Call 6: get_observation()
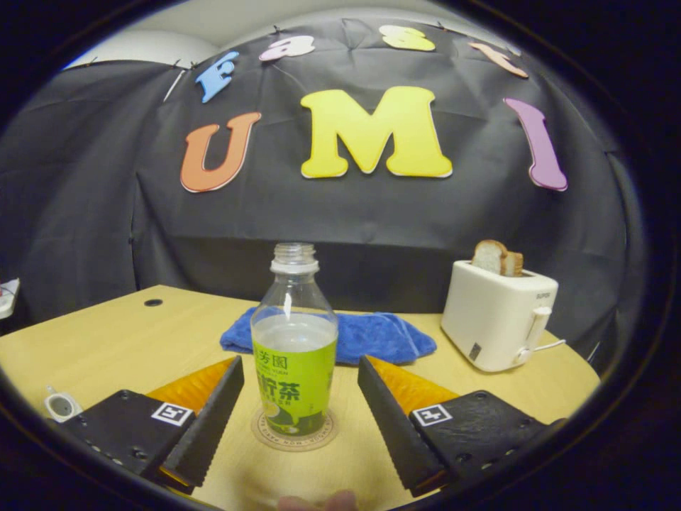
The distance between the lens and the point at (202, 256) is 574 mm.
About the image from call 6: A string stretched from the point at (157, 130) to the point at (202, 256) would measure 765 mm.
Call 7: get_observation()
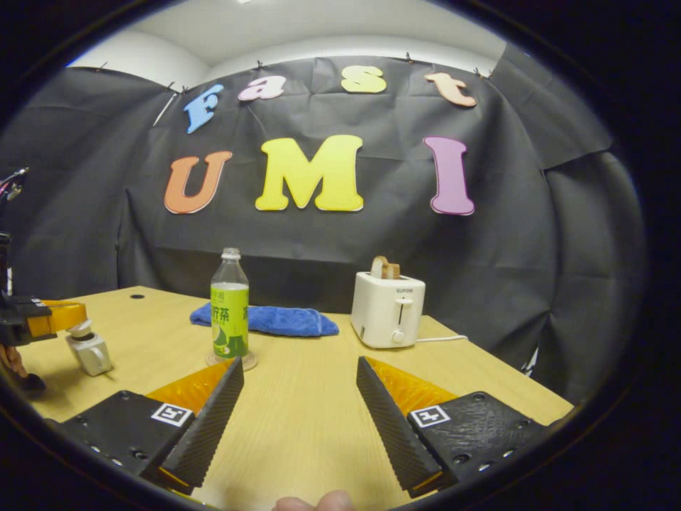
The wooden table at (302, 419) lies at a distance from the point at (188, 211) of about 838 mm.
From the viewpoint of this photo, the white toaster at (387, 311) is 432 mm away.
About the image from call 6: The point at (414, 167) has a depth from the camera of 447 mm.
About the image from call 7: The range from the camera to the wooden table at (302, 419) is 205 mm.
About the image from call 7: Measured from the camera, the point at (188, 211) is 699 mm away.
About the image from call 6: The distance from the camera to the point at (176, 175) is 587 mm.
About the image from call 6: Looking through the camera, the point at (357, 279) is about 504 mm away.
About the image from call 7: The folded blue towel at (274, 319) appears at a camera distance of 538 mm.
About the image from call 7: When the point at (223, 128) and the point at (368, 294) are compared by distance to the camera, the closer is the point at (368, 294).
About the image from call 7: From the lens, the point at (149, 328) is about 351 mm away.
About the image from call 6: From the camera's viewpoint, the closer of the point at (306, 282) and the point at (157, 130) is the point at (306, 282).
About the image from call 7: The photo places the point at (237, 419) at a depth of 178 mm.
